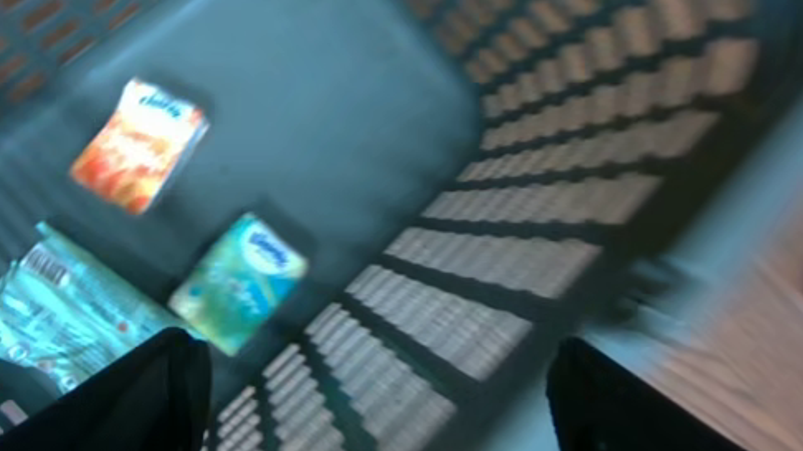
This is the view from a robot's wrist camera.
If the green packet @ (238, 284) started tipping sideways toward the barcode, which side of the green packet @ (238, 284), right or left as the camera sees it, would need a brace? left
To touch the green packet @ (238, 284) and then the barcode, should the gripper travel to the left or right? left
